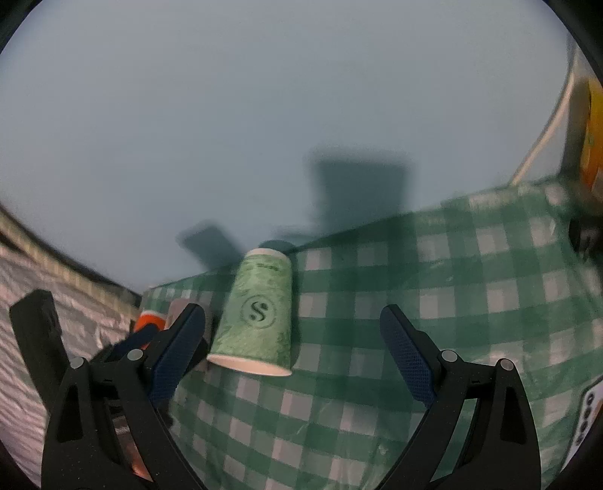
[request] which of the spot at <157, 210> and the spot at <309, 131> does the camera see from farther away
Reply in plain English.
[reply] Of the spot at <157, 210> and the spot at <309, 131>, the one sitting further away is the spot at <157, 210>.
[request] What's the distance between the spot at <157, 210> and the spot at <466, 310>, in cm? Reply in plain English.
[reply] The segment joining the spot at <157, 210> and the spot at <466, 310> has a length of 36.8 cm.
[request] Pick the farther one: the spot at <441, 354> or the spot at <124, 255>. Reply in plain English.
[reply] Comparing the spot at <124, 255> and the spot at <441, 354>, the more distant object is the spot at <124, 255>.
[request] Give me the range from the camera to the spot at <415, 319>. [cm] Reply in plain English.
[reply] From the lens, the spot at <415, 319> is about 18.6 cm away.
[request] What's the camera depth reading for the spot at <466, 310>, in cm? Reply in plain English.
[reply] The distance from the camera to the spot at <466, 310> comes out to 16.0 cm.
[request] distance from the spot at <309, 131> to the spot at <124, 255>, in cm? Reply in plain English.
[reply] A straight line from the spot at <309, 131> to the spot at <124, 255> would be 44.5 cm long.
[request] Judge whether the spot at <340, 93> lies more than 6 cm away from the camera. (yes/no)
[reply] yes
[request] How far apart, point to point, are the spot at <441, 354> and the spot at <340, 93>, in cm? Reply in plain English.
[reply] The real-world distance between the spot at <441, 354> and the spot at <340, 93> is approximately 17.1 cm.
